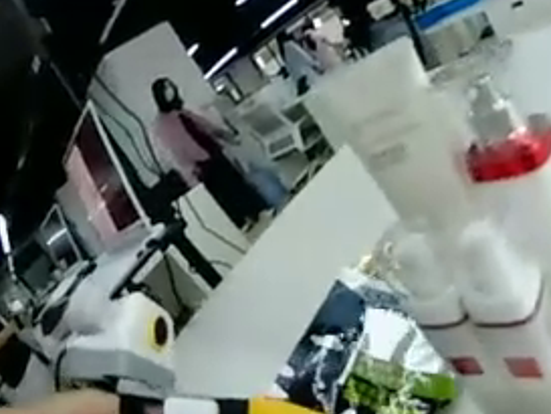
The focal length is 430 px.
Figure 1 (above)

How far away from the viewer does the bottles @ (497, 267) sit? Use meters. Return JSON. {"result_m": 0.14}
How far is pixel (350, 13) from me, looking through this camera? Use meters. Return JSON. {"result_m": 2.31}
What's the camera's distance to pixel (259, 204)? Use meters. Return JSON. {"result_m": 3.76}
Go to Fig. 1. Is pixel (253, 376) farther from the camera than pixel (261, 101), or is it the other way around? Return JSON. {"result": "pixel (261, 101)"}
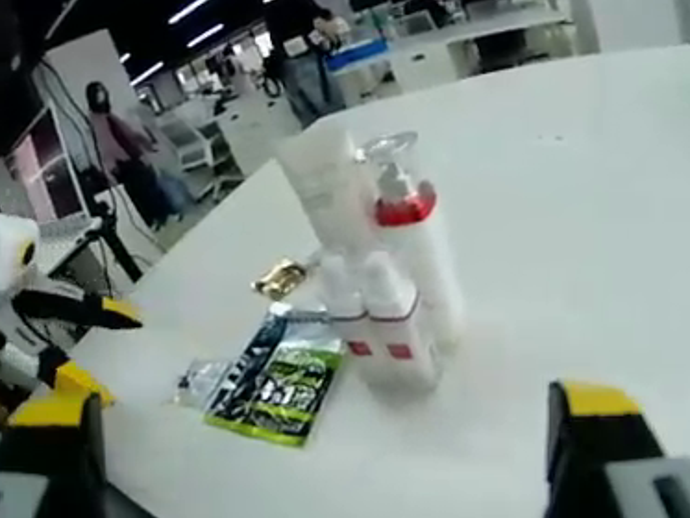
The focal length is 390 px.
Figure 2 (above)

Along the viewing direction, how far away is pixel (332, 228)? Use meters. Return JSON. {"result_m": 0.27}
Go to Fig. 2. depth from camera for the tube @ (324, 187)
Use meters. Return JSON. {"result_m": 0.26}
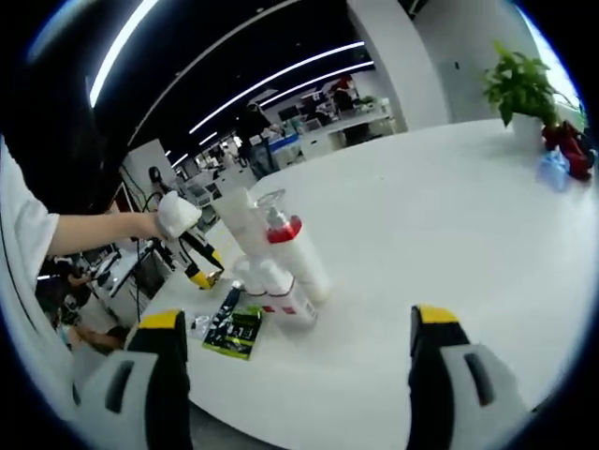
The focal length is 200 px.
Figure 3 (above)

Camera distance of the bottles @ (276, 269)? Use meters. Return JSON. {"result_m": 0.20}
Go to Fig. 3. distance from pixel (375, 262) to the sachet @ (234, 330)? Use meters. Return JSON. {"result_m": 0.25}
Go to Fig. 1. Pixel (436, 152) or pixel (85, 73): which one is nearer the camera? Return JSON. {"result": "pixel (436, 152)"}
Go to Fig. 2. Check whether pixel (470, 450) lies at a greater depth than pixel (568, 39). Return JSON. {"result": false}
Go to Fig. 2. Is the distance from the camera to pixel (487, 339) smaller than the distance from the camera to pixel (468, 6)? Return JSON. {"result": true}
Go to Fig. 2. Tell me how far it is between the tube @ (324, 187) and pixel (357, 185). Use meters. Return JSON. {"result_m": 0.02}
